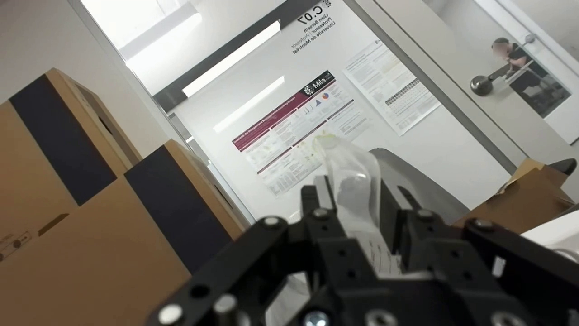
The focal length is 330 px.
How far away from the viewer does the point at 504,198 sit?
3.345 ft

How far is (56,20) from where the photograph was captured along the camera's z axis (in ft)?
6.021

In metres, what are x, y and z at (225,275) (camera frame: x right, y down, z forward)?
(-0.018, 0.032, 0.094)

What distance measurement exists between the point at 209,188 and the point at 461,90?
1.410m

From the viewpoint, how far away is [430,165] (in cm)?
222.8

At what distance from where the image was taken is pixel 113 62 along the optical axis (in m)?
1.760

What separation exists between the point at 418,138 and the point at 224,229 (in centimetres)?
182.9

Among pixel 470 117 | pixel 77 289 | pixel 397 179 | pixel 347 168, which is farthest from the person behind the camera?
pixel 470 117

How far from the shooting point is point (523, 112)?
61.32 inches

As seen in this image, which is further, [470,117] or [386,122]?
[386,122]

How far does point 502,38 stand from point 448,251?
350.3 centimetres

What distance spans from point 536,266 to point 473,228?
23 millimetres

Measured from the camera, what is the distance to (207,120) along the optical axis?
91.16 inches

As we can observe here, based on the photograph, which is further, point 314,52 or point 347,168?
point 314,52

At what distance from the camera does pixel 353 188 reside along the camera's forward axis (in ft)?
0.561

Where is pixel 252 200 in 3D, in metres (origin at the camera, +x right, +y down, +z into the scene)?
(-0.246, 0.251, 2.252)

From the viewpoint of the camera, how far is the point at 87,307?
2.427 feet

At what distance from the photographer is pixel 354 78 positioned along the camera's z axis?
2.352 metres

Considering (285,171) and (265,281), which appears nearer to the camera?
(265,281)

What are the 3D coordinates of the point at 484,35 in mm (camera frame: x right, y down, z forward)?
(1707, -1118, 2897)

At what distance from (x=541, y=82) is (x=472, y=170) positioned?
136.5 centimetres

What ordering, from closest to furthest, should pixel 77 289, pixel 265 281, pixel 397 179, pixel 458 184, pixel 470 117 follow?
1. pixel 265 281
2. pixel 77 289
3. pixel 397 179
4. pixel 470 117
5. pixel 458 184

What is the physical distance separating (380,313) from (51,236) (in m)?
0.920
